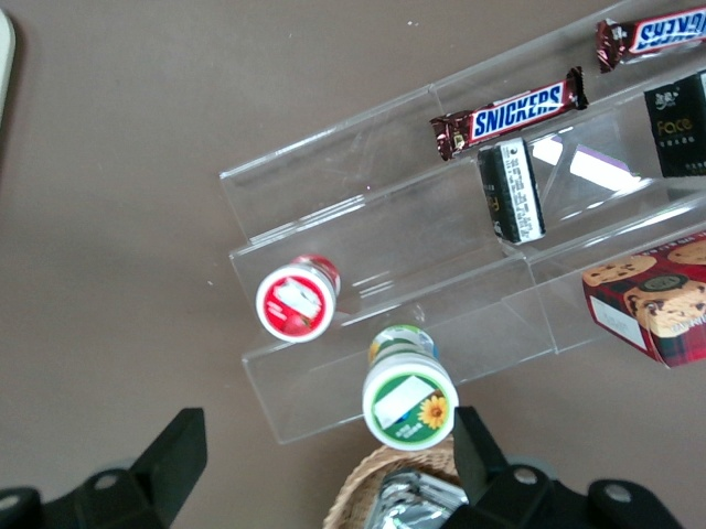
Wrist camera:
how far is the green gum at 409,393 in front of gripper along the direction its pointing
I need it in centimeters.
Answer:
~8.3 centimetres
The green gum at 409,393 sideways from the fingers: how far in centimeters?
Answer:
3.9 centimetres to the right
